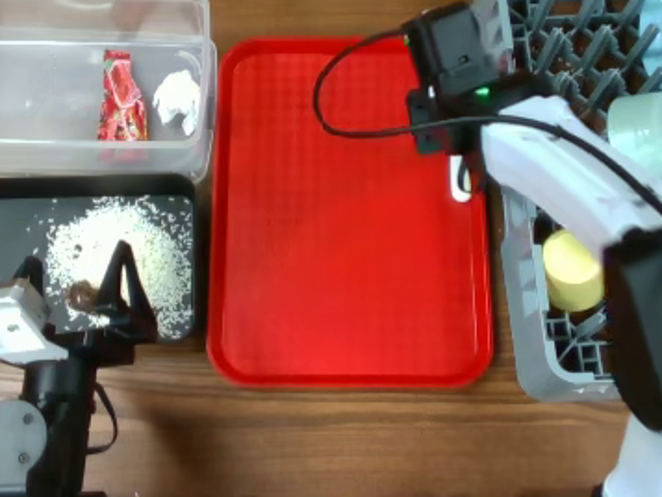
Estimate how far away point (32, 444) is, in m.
0.588
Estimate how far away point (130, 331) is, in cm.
70.7
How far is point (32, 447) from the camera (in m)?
0.587
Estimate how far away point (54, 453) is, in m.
0.611
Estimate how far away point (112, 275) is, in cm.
70.3
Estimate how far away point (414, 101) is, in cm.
84.4
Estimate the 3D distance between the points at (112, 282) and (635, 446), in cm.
42.1
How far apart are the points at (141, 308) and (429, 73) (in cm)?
32.1
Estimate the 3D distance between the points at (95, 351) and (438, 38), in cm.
38.4
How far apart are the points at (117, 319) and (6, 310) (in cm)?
11.0
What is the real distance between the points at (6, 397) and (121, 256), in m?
0.164
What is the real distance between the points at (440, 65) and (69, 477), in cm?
44.9
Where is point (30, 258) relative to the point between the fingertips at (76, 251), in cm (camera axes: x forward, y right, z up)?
1.1, -4.5, -0.7
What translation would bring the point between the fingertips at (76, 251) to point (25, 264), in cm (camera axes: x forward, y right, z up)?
0.2, -4.7, -1.2
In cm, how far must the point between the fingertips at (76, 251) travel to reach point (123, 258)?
5.7
